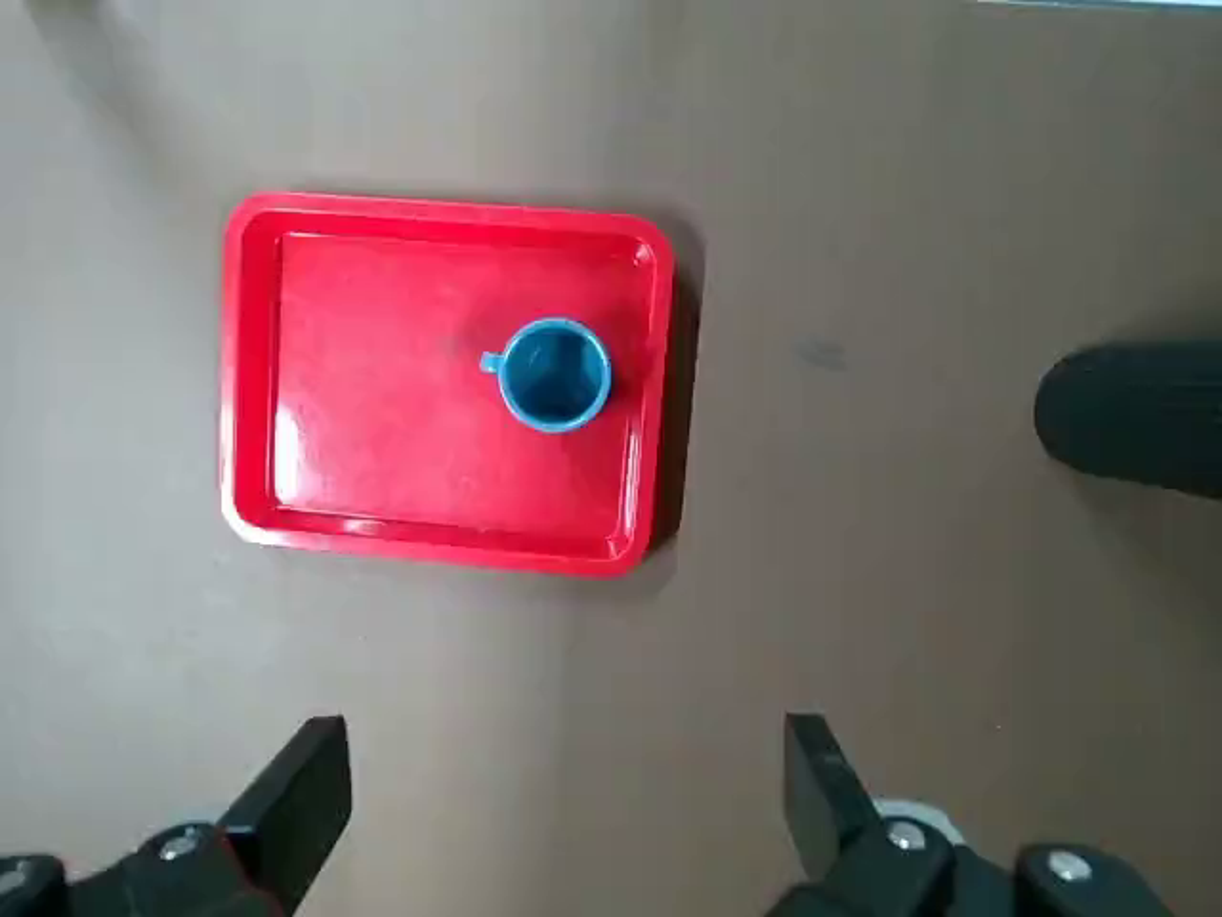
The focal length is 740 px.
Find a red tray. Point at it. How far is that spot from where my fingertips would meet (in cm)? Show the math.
Where the fingertips would meet: pixel (573, 721), depth ≈ 15.6 cm
Red tray: pixel (371, 440), depth ≈ 58.4 cm
Ahead = object depth - fingertip depth = 58.4 - 15.6 = 42.8 cm
Right of the fingertips ≈ -18.3 cm
Down from the fingertips ≈ -7.2 cm
Distance = √(ahead² + right² + down²) = √(42.8² + (-18.3)² + (-7.2)²) = 47.1 cm
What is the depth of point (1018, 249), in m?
0.538
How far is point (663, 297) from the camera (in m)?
0.527
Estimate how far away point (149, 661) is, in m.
0.617
